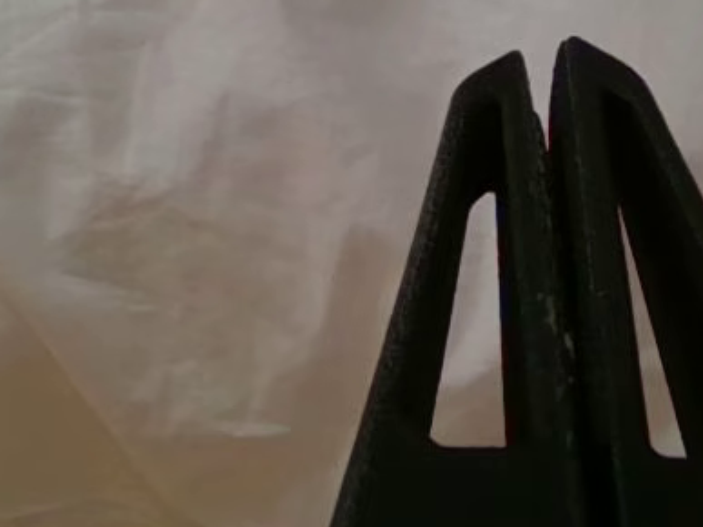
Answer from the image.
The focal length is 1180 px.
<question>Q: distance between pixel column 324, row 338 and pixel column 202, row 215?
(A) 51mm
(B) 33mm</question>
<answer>A</answer>
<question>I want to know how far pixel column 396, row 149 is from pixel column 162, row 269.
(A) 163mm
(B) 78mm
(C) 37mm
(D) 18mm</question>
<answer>B</answer>
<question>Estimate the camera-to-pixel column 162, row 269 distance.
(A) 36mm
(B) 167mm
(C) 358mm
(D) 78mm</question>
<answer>C</answer>
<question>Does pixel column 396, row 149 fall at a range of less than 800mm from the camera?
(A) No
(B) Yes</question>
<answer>B</answer>
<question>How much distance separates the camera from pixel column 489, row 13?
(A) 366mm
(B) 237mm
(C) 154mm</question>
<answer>A</answer>
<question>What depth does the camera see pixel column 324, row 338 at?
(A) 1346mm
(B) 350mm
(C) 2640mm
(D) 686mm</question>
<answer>B</answer>
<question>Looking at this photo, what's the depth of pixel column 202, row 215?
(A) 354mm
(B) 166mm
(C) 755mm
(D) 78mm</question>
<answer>A</answer>
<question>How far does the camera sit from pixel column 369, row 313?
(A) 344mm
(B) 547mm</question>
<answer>A</answer>
